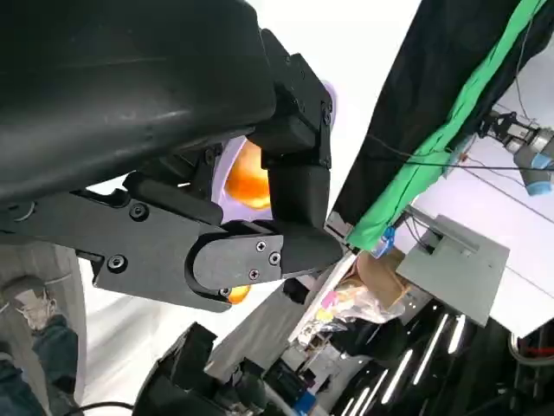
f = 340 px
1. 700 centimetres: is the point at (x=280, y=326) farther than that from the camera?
No
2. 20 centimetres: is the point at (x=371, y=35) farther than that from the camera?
Yes
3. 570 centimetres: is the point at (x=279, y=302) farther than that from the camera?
No
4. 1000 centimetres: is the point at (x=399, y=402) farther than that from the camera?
No
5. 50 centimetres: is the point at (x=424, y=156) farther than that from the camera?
Yes
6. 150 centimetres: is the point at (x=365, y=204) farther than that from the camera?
No
